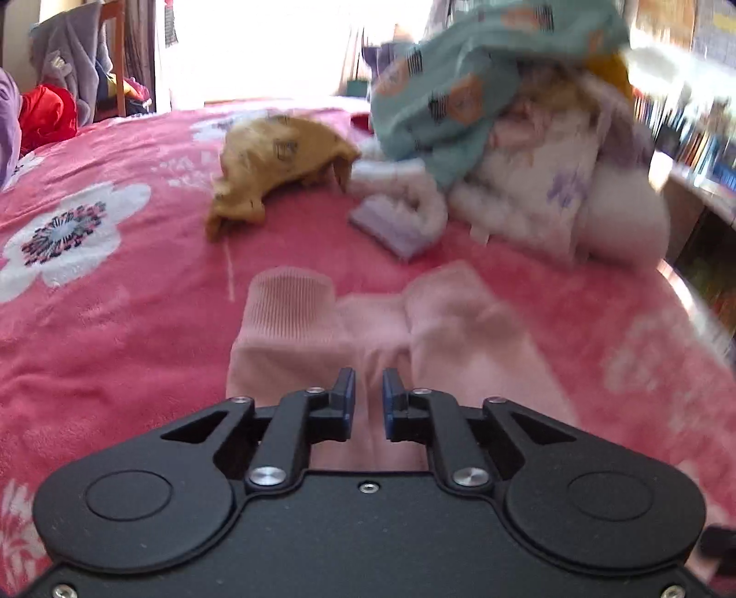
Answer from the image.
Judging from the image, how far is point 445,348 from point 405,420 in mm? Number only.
121

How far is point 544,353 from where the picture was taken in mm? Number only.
254

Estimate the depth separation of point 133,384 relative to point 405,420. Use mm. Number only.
88

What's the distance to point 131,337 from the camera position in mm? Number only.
216

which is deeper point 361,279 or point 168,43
point 168,43

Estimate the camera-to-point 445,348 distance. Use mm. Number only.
212

